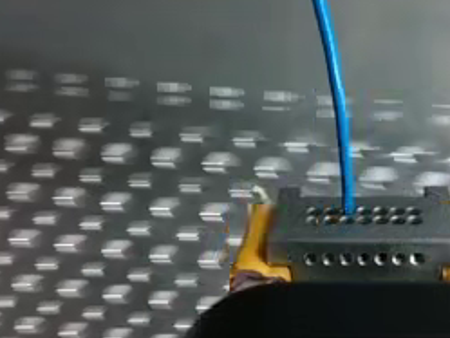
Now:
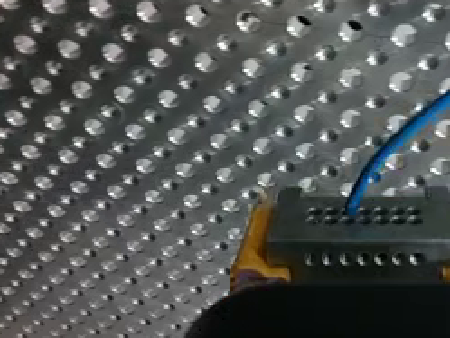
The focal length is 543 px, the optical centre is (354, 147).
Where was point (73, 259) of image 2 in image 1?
out of view
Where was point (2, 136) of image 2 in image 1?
out of view
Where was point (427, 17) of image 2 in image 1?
out of view
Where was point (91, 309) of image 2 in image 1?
out of view
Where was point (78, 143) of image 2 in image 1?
out of view
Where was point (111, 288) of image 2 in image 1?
out of view
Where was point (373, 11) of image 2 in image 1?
out of view
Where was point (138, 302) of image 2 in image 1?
out of view
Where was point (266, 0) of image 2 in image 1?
out of view
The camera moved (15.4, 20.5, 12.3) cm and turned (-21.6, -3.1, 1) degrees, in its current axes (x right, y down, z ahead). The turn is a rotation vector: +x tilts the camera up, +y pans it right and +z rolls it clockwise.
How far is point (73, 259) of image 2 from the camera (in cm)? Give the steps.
Match in image 1: out of view, so can't triangulate
Estimated depth: about 32.0 cm
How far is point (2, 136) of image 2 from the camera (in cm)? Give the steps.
Match in image 1: out of view, so can't triangulate
Estimated depth: about 26.9 cm
